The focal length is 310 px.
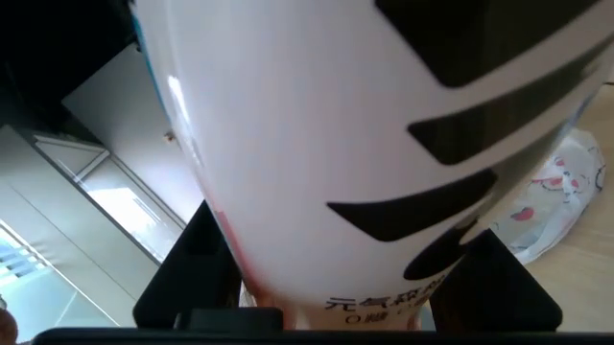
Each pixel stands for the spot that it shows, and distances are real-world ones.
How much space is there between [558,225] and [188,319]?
433 millimetres

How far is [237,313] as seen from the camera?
6.5 cm

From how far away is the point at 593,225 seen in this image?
351 mm

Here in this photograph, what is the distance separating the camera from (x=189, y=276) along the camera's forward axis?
75 millimetres

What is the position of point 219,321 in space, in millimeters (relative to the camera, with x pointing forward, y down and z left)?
(64, 30, 17)

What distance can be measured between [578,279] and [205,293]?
401mm

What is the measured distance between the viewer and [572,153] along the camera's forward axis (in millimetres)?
385

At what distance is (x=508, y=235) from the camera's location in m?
0.428

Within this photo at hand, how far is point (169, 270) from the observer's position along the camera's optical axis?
7.6cm

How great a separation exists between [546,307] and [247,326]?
6.4 cm

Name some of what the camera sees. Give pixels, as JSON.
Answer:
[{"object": "bottle", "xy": [318, 125]}]

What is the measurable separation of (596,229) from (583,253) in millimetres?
34

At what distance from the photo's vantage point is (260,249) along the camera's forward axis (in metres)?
0.063

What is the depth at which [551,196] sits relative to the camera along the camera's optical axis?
1.395ft

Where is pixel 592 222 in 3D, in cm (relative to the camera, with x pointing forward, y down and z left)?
(35.5, 5.6, -32.5)
